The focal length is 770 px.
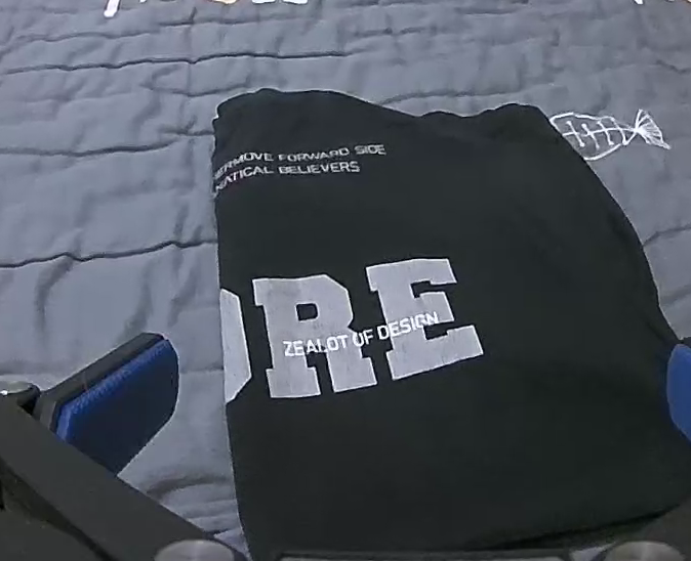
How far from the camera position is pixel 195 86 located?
0.58 meters

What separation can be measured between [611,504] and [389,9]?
20.34 inches

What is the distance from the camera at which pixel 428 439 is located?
0.37 metres

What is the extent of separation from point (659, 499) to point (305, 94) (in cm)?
34.3

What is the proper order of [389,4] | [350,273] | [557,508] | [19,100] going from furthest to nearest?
[389,4]
[19,100]
[350,273]
[557,508]

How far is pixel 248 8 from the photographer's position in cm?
67.4

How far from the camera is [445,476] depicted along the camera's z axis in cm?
36.3

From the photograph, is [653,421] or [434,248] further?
[434,248]

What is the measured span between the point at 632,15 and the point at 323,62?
0.35 metres

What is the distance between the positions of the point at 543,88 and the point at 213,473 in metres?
0.43

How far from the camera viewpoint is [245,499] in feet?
1.13

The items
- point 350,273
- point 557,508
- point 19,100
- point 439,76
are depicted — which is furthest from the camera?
point 439,76

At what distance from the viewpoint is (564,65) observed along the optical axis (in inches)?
25.70

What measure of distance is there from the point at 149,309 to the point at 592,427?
0.801 feet

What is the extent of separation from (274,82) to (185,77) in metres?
0.07

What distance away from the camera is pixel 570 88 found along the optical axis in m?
0.62

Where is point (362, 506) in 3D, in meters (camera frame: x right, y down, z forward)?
(0.006, 0.107, 0.351)

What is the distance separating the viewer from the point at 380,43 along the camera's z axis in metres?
0.65

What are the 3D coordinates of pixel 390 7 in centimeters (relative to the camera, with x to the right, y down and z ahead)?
(4.1, -26.1, 70.1)

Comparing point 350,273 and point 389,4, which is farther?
point 389,4

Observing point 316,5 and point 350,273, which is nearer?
point 350,273

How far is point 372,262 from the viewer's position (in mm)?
432

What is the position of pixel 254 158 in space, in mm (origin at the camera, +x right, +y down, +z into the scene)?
(-57, -75, 472)
